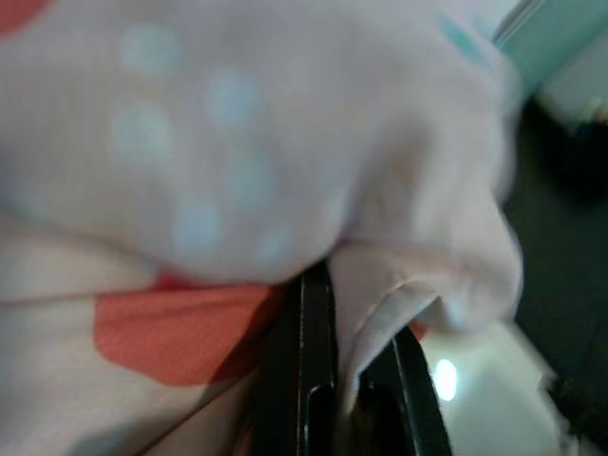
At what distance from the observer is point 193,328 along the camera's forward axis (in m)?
0.08

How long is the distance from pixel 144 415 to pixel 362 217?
5.9 cm

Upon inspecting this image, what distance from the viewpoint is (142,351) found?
76mm

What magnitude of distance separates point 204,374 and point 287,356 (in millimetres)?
21

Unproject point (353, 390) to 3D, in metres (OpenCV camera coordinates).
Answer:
(0.008, 0.028, 0.067)

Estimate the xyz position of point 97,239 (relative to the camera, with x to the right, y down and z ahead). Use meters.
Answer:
(-0.038, 0.002, 0.070)

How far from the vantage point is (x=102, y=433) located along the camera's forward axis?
7.1 cm

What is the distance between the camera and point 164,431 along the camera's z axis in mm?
79

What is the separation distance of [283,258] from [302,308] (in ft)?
0.04

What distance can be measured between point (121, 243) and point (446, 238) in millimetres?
66

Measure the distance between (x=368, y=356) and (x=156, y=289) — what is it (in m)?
0.04

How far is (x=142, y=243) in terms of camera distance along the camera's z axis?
73mm

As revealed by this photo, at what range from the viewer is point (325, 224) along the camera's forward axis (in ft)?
0.26

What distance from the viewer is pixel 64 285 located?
70 mm

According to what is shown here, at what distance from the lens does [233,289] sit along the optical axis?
8.3 centimetres

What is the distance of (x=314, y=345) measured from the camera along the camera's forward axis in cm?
7.2

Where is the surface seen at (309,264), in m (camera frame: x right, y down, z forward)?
(0.000, 0.008, 0.083)

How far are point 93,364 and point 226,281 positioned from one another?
29 millimetres
